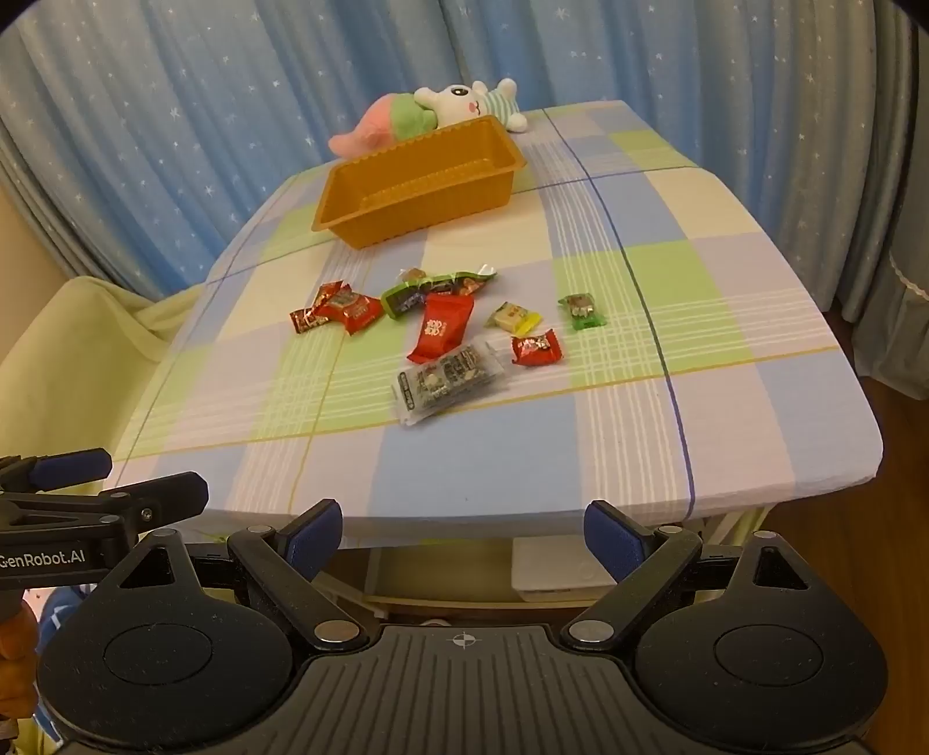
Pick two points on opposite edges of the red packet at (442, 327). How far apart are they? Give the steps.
Physical size ≈ 3.9 cm
Edges: (422, 321), (464, 335)
Size in the image = √((464 − 422)² + (335 − 321)²) = 44 px
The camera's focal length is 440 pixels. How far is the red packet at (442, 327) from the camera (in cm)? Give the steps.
Depth = focal length × physical size / size in the image = 440 × 3.9 / 44 = 39.0 cm
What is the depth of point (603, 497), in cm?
26.0
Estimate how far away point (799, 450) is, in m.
0.231
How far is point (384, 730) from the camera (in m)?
0.038
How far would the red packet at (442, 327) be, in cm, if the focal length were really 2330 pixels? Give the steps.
Depth = focal length × physical size / size in the image = 2330 × 3.9 / 44 = 206.5 cm
